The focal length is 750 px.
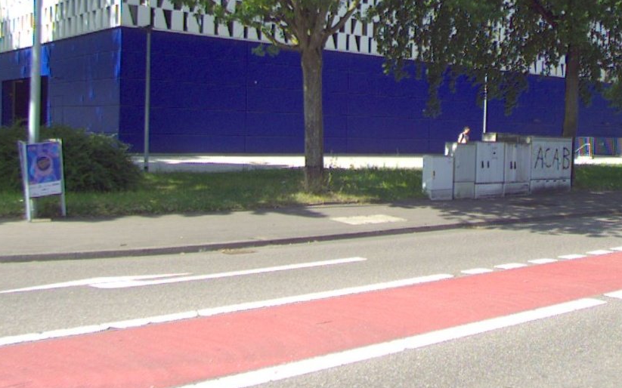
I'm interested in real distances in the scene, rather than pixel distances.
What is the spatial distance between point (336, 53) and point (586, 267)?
26.7 m

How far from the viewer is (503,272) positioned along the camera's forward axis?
29.7ft

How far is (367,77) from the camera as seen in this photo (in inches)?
1431

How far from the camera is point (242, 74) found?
32.0 m

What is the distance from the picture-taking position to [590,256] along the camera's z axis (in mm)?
10409

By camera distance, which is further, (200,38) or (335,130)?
(335,130)

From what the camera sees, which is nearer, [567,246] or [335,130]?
[567,246]

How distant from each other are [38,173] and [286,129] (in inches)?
841

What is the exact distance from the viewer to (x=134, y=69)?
95.4 feet

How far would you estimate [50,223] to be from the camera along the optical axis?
12.5 metres

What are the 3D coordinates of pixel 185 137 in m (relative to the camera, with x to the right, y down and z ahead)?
(-5.06, -2.24, 30.67)

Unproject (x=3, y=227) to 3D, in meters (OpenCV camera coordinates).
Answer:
(-4.73, 0.48, 11.89)

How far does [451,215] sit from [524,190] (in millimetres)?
6130

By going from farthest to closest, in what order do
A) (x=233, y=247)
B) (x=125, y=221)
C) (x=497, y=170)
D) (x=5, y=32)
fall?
(x=5, y=32)
(x=497, y=170)
(x=125, y=221)
(x=233, y=247)

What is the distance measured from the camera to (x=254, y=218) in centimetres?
1393

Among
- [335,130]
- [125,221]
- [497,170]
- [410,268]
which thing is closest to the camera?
[410,268]

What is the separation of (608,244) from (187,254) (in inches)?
258

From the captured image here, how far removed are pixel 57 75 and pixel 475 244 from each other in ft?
88.9

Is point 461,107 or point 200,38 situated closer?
point 200,38

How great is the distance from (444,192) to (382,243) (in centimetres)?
716

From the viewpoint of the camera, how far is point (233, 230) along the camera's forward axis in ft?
40.6

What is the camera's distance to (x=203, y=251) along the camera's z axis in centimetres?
1095

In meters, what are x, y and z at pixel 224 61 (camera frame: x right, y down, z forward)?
(-3.64, -5.37, 31.45)
